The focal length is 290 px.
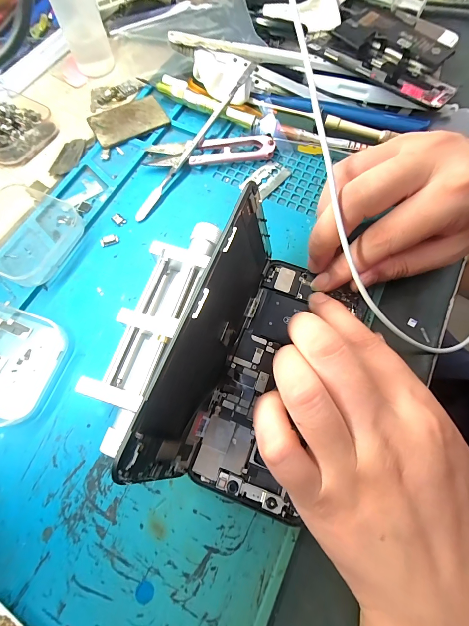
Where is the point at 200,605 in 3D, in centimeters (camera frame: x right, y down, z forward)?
(-1.6, 14.0, 13.9)

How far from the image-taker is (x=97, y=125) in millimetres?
237

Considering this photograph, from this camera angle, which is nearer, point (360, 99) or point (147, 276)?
point (147, 276)

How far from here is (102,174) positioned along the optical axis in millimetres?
227

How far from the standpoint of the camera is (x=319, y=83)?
0.258m

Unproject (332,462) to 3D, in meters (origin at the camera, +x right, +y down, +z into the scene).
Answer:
(0.040, 0.062, 0.120)

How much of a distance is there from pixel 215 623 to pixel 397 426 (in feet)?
0.414

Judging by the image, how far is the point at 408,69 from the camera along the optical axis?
27.2 cm

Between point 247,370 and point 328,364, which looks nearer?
point 328,364

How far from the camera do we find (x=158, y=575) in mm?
143

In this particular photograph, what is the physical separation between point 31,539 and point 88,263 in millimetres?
159

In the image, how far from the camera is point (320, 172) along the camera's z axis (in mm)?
233

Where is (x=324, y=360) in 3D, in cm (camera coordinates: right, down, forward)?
(3.8, 2.0, 12.4)

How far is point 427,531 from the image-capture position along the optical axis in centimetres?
11.5

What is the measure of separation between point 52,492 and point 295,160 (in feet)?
0.910

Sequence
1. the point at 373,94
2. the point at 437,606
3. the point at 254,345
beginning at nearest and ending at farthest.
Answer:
the point at 437,606 → the point at 254,345 → the point at 373,94

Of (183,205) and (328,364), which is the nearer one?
(328,364)

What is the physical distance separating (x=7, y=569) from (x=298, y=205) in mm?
276

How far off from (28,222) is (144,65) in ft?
0.661

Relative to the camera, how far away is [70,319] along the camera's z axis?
0.618 ft

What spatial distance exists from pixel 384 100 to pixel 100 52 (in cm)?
26.4

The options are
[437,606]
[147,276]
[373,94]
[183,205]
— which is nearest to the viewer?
[437,606]

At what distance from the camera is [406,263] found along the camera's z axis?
0.174 metres
